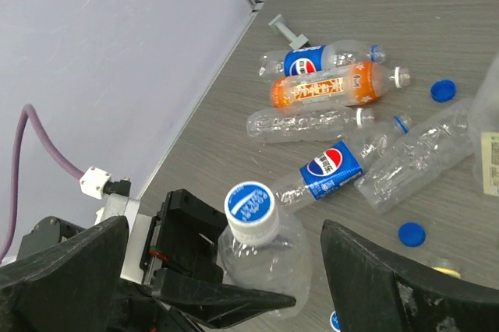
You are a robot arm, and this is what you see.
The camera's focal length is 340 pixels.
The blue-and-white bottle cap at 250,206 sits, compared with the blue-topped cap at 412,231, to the left in the photo.
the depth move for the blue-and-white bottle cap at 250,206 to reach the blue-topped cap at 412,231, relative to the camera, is farther
